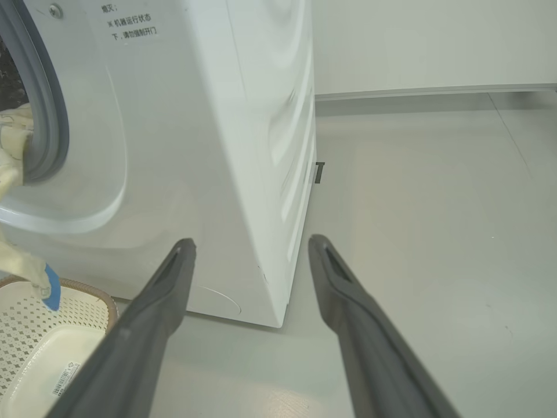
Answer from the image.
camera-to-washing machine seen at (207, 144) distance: 19 cm
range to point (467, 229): 55 cm
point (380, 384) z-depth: 6 cm
